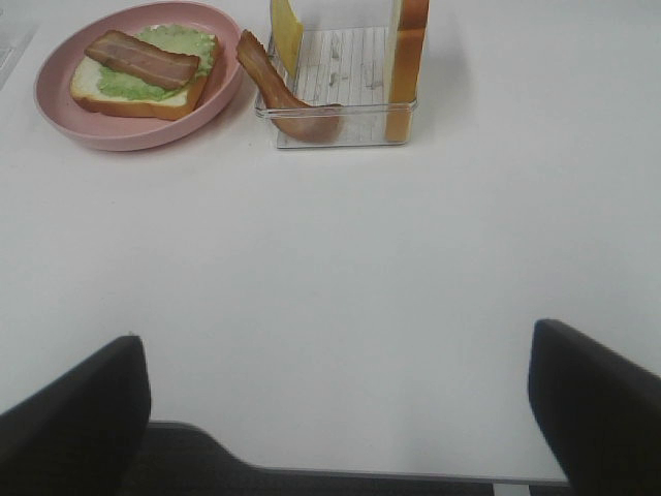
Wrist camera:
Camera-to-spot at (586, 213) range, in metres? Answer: It's about 0.386 m away.
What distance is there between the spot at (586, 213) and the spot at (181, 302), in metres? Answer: About 0.306 m.
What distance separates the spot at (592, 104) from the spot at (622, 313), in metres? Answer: Just about 0.197 m.
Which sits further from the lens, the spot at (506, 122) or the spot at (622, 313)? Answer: The spot at (506, 122) is further.
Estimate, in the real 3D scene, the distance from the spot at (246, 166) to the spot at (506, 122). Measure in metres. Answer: Estimated: 0.228 m.
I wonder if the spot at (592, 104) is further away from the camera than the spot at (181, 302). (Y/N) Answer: Y
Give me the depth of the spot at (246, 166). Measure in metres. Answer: About 0.451 m.
